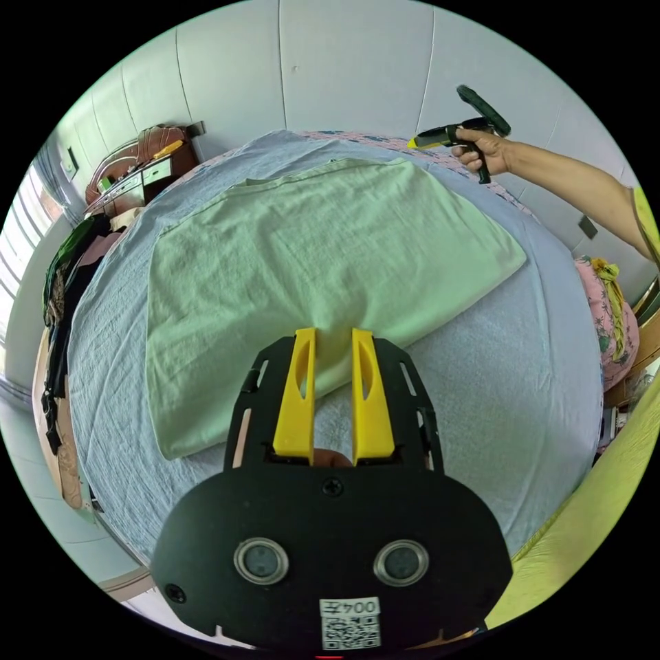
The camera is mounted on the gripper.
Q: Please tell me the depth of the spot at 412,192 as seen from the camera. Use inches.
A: Approximately 12.0 inches
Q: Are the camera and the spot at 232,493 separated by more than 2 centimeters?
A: Yep
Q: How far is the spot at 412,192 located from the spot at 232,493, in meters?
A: Approximately 0.464 meters
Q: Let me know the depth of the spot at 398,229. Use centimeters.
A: Approximately 25.4 centimeters
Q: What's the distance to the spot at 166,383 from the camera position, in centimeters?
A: Approximately 14.4 centimeters
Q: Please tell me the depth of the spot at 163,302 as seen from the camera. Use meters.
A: Approximately 0.183 meters
